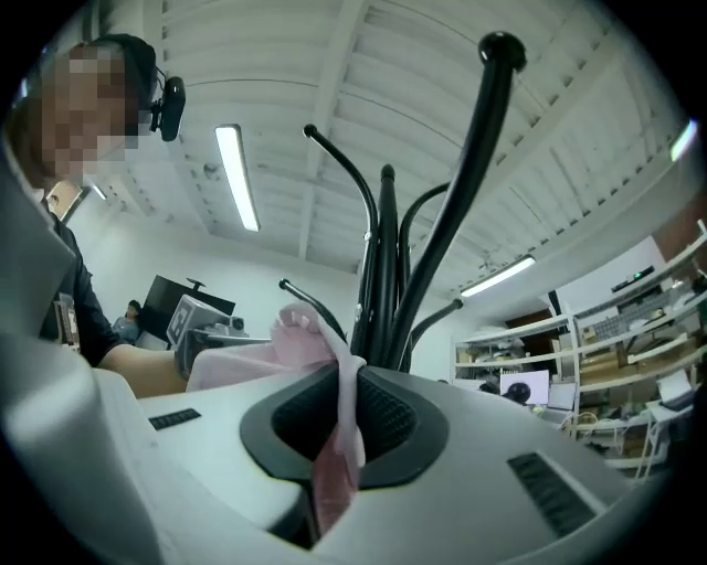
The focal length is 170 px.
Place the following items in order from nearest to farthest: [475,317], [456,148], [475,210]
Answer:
[456,148] → [475,210] → [475,317]

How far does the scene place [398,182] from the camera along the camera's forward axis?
4.600ft

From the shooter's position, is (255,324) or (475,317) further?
(475,317)

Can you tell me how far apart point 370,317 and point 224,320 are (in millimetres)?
207

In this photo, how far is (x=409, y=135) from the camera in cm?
100.2

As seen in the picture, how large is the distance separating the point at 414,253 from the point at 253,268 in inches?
90.49

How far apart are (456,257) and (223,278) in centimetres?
336.6

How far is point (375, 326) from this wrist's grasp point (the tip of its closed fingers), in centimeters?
5.1

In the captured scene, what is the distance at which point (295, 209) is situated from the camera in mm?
1868

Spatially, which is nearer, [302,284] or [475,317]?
[302,284]

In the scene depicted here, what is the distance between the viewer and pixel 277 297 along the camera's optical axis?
221.0 cm

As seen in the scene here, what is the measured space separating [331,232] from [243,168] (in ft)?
4.272

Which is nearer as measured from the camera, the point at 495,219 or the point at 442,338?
the point at 495,219

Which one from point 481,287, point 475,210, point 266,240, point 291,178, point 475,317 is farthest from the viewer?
point 475,317

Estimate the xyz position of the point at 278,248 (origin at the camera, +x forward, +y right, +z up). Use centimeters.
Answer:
(245.4, -113.1, 49.6)

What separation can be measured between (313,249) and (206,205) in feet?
5.895

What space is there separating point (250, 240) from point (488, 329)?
456.5 cm

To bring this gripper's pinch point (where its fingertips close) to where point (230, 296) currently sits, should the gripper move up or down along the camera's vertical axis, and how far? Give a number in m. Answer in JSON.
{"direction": "down", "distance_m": 0.164}

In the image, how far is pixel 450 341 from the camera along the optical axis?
260.9cm

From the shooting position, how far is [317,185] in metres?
1.441

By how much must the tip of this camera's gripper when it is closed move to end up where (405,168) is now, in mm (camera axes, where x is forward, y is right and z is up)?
(1151, 480, 1035)

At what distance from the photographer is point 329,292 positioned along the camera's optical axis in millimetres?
2451

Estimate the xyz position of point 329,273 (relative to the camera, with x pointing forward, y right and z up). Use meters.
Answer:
(2.580, -0.342, 0.118)

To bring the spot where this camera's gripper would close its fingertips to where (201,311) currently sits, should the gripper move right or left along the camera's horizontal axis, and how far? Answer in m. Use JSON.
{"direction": "left", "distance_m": 0.185}

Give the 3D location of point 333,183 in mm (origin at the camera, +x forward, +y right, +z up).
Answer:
(1507, -184, 958)

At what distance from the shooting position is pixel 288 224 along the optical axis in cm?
211.5

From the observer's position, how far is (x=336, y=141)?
44.99 inches
